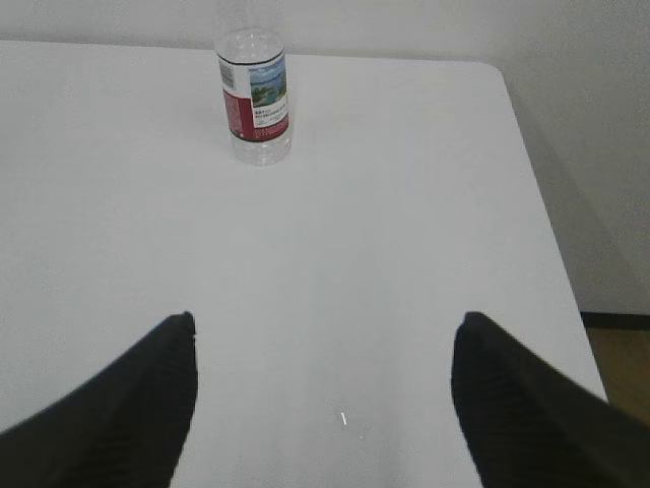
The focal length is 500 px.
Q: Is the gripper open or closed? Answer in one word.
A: Open
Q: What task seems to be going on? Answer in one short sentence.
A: The gripper may be about to pick something up from the table, though it isn't holding anything yet.
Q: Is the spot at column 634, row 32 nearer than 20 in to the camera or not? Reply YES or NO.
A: NO
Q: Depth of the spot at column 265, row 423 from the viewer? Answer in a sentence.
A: Relative to the camera, the spot at column 265, row 423 sits at a depth of 14.0 in.
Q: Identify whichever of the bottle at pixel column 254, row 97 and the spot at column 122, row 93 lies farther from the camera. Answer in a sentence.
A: Given the bottle at pixel column 254, row 97 and the spot at column 122, row 93, the farther one from the lens is the spot at column 122, row 93.
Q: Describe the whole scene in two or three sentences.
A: A clear plastic bottle with a red and white label stands near the far edge of a plain white table. Two dark, blurry gripper fingers reach in from the bottom corners of the view. A pale wall is behind the table, and a bit of brown floor shows at the right.
